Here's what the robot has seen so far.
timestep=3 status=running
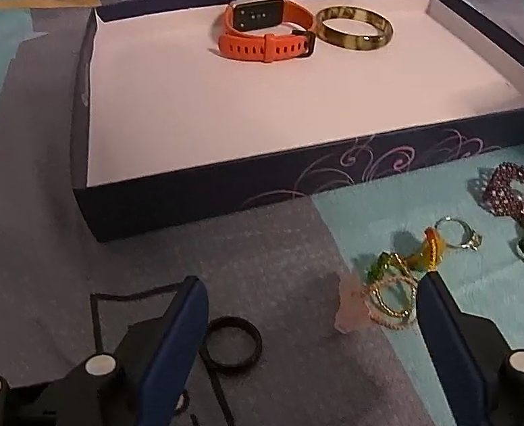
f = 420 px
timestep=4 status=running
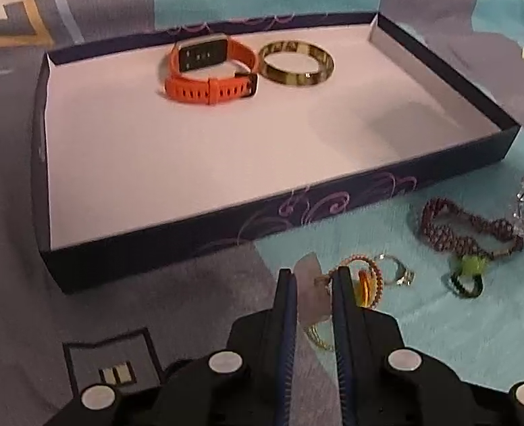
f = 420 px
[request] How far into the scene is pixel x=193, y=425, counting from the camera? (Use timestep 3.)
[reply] 12.3 centimeters
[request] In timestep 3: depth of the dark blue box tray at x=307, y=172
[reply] 17.3 centimeters
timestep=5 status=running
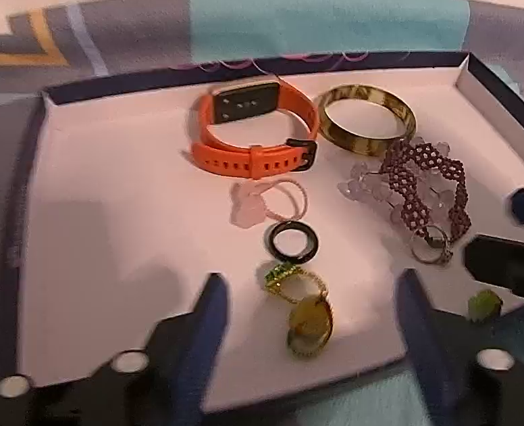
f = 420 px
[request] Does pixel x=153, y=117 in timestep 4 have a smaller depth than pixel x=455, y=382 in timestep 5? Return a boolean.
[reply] false
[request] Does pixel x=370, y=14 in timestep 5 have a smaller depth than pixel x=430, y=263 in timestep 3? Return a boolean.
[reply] false
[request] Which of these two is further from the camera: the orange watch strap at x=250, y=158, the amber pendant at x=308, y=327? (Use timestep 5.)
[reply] the orange watch strap
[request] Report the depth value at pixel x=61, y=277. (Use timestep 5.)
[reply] 16.7 centimeters
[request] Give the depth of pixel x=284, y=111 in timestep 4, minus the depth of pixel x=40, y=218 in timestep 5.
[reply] 9.5 centimeters
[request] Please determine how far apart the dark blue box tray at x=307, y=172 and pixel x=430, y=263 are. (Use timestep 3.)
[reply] 6.3 centimeters
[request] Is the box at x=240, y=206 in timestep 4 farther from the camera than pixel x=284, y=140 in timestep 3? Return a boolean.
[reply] false
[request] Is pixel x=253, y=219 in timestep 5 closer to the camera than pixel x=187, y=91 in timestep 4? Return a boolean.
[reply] true
